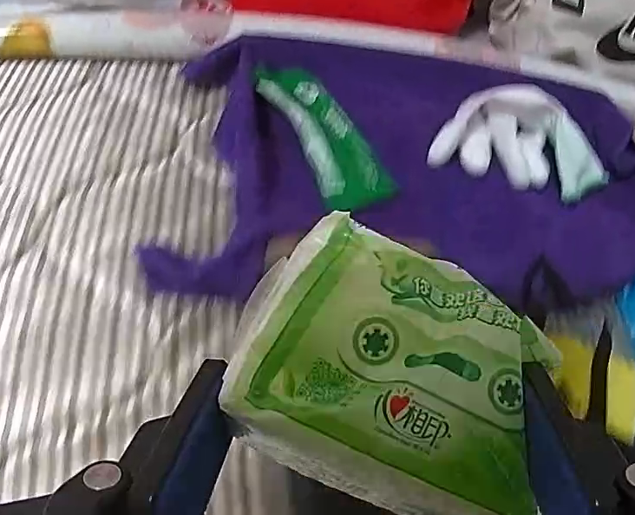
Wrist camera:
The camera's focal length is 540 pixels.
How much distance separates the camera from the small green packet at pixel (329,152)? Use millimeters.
About 321 millimeters from the camera.
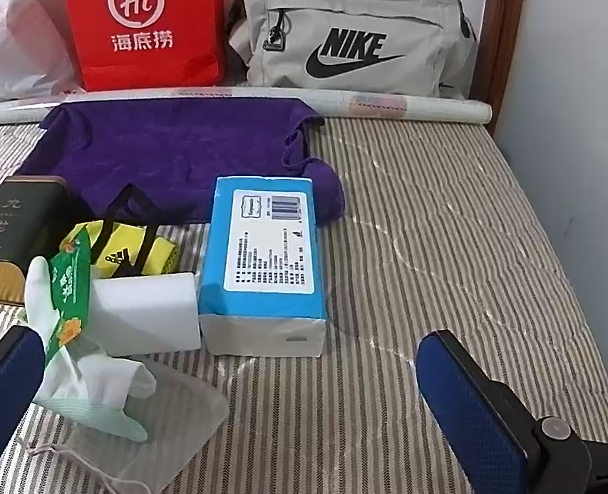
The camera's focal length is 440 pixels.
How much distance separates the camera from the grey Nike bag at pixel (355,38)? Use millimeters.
About 563 millimeters from the camera.
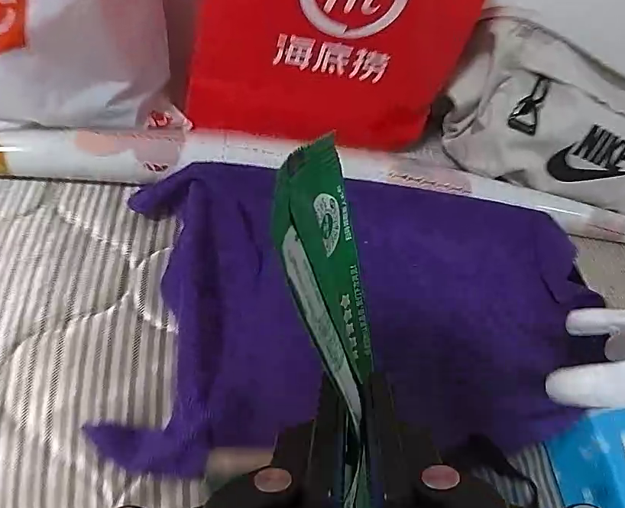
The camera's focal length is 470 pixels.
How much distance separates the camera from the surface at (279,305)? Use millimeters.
About 305 millimeters from the camera.
